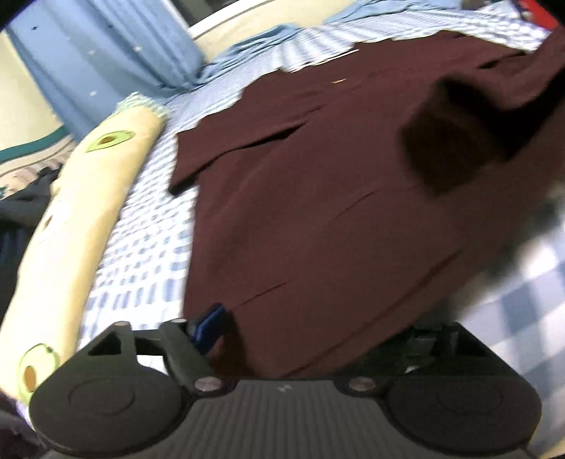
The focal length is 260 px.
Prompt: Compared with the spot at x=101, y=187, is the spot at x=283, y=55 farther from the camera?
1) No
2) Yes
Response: 2

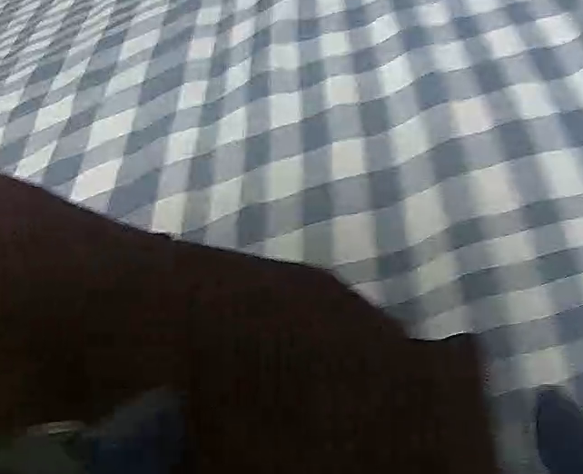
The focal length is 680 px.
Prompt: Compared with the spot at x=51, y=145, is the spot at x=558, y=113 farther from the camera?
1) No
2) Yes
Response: 1

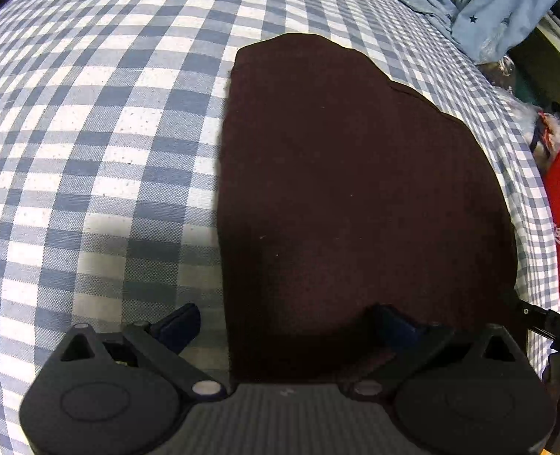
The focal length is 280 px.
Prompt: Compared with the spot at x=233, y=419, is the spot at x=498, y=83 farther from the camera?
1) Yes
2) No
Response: 1

